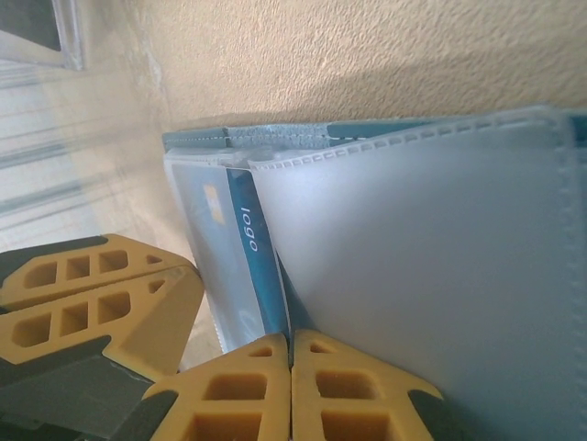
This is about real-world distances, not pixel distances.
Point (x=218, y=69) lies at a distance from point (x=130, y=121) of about 0.113 meters.
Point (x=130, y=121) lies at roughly 0.189 meters from the camera.
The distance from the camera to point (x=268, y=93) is 0.083 meters.
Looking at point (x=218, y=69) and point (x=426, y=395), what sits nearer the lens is point (x=426, y=395).
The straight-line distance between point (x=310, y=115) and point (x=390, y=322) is 0.044 meters.
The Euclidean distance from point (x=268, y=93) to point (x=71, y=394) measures 0.106 meters.
